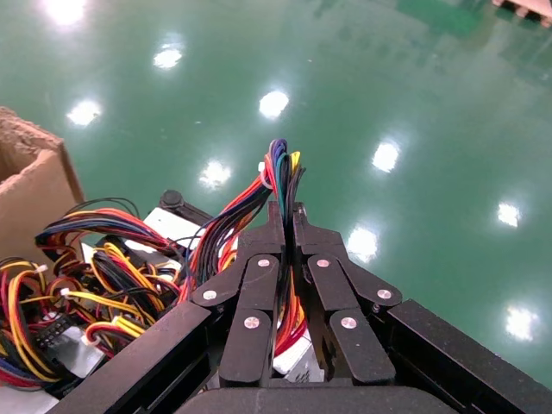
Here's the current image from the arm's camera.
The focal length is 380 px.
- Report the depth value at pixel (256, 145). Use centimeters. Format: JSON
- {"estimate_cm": 200.3}
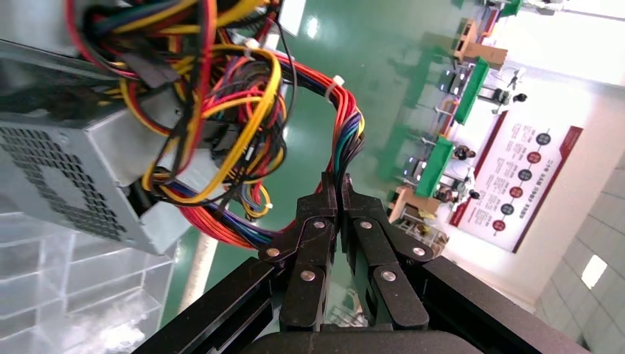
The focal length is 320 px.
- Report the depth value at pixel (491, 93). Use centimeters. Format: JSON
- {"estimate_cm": 593.0}
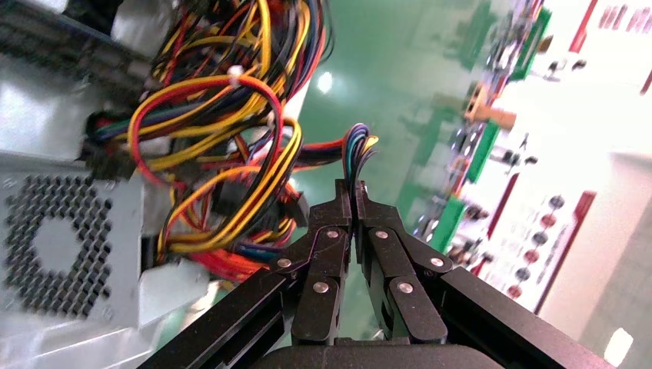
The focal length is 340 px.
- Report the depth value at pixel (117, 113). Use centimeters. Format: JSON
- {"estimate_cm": 18.7}
